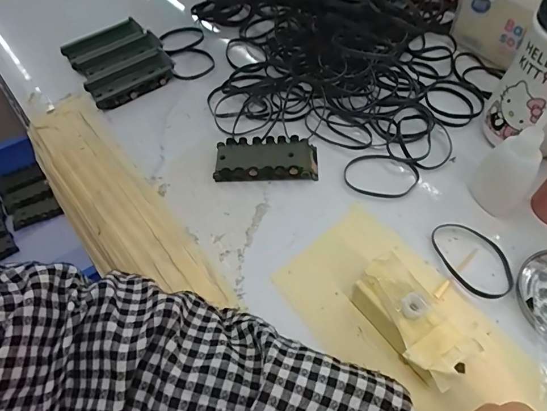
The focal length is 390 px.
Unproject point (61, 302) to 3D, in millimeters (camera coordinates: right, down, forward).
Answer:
(-126, 57, 234)

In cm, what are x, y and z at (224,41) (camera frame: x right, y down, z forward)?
(-6.3, -21.1, 50.9)

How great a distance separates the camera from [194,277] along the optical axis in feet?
1.053

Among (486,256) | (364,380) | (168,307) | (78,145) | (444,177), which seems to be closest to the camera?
(364,380)

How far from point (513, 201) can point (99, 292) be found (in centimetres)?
31.8

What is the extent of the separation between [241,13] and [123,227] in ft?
1.122

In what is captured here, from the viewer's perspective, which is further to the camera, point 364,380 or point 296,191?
point 296,191

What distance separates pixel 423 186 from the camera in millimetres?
361

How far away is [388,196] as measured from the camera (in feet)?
1.169

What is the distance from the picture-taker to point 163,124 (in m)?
0.423

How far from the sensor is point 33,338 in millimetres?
208

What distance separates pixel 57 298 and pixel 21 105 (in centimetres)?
32.0

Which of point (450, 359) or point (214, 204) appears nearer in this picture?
point (450, 359)

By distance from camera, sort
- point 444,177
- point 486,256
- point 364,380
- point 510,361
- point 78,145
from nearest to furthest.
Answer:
point 364,380 → point 510,361 → point 486,256 → point 444,177 → point 78,145

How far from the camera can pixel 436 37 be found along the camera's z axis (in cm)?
49.1

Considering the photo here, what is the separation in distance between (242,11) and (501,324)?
47.0cm

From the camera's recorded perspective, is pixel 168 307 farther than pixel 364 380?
Yes

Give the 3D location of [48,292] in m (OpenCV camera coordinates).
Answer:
(-0.128, 0.050, 0.225)

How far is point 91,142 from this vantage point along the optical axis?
41.3 cm

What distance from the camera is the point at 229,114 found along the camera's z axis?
0.418 metres

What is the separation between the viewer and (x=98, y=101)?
43.7 centimetres

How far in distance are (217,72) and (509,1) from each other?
1.054 feet

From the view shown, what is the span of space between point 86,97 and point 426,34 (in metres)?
0.414
